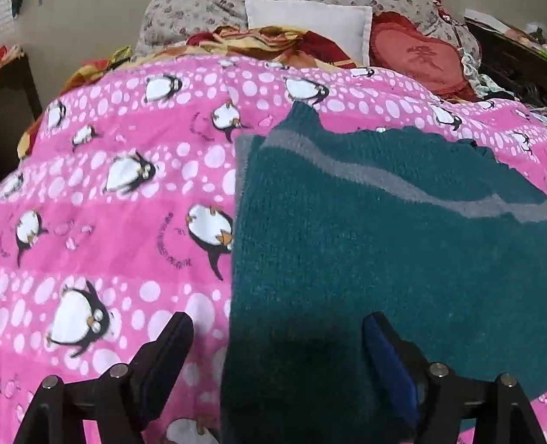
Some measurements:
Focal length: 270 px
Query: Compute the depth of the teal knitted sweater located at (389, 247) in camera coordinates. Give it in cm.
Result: Roughly 13.4cm.
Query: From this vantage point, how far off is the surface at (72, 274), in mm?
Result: Roughly 144mm.
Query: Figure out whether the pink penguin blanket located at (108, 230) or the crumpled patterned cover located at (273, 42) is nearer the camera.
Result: The pink penguin blanket.
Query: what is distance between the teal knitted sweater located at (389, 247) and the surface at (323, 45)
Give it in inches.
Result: Roughly 26.0in.
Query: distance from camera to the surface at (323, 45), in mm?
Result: Roughly 583mm.
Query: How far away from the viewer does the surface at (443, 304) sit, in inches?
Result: Roughly 4.5in.
